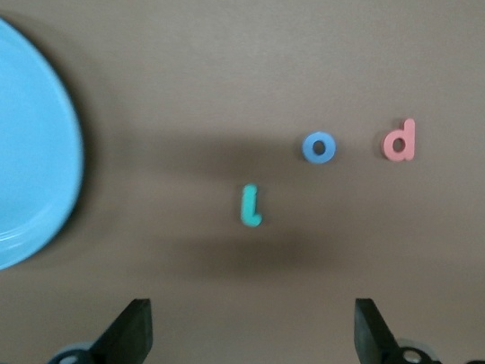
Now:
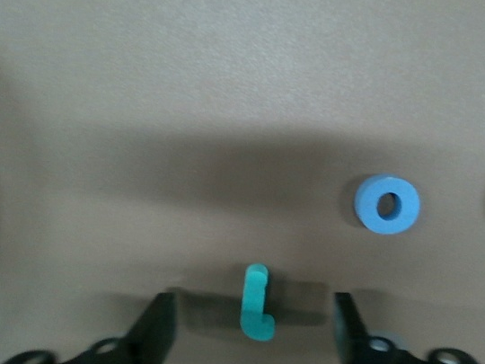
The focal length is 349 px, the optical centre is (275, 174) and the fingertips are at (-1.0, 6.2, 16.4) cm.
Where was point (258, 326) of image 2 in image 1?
[252, 218]
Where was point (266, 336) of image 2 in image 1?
[256, 223]
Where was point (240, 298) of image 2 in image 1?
[241, 204]
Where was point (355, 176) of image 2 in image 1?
[301, 133]
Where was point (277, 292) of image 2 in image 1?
[261, 199]
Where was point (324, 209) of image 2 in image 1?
[285, 153]
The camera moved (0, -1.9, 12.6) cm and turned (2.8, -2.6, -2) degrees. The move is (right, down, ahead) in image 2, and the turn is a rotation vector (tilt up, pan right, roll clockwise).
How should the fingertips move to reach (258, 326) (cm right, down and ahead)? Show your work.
In image 1: (252, 218)
Lens distortion: small
With the camera's turn undone = (252, 218) rotated by (-2.8, 2.6, 2) degrees = (266, 235)
Disparity in y = 235 - 326 = -91 px
Pixels from centre = 235 - 174 = 61 px
Depth = (focal length * move down - pixels from centre * move ahead) / disparity = (349 * (-1.9) - 61 * 12.6) / (-91) = (-663.1 - 768.6) / (-91) = -1431.7 / (-91) = 15.7 cm
Right of the camera = (x - centre x) * depth / focal length = (258 - 275) * 15.7 / 349 = -0.8 cm
Down from the camera = (y - centre y) * depth / focal length = (326 - 174) * 15.7 / 349 = 6.8 cm
Offset = (right, down, depth) - fingertips = (-0.8, 6.8, 15.7) - (-1.0, 6.2, 16.4) = (0.2, 0.6, -0.7) cm
Would the fingertips close on that exact spot? yes
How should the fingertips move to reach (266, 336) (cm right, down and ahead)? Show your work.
In image 1: (256, 223)
Lens distortion: small
With the camera's turn undone = (256, 223) rotated by (-2.8, 2.6, 2) degrees = (270, 240)
Disparity in y = 240 - 336 = -96 px
Pixels from centre = 240 - 174 = 66 px
Depth = (focal length * move down - pixels from centre * move ahead) / disparity = (349 * (-1.9) - 66 * 12.6) / (-96) = (-663.1 - 831.6) / (-96) = -1494.7 / (-96) = 15.6 cm
Right of the camera = (x - centre x) * depth / focal length = (266 - 275) * 15.6 / 349 = -0.4 cm
Down from the camera = (y - centre y) * depth / focal length = (336 - 174) * 15.6 / 349 = 7.2 cm
Offset = (right, down, depth) - fingertips = (-0.4, 7.2, 15.6) - (-1.0, 6.2, 16.4) = (0.6, 1.0, -0.8) cm
Would the fingertips close on that exact spot? yes
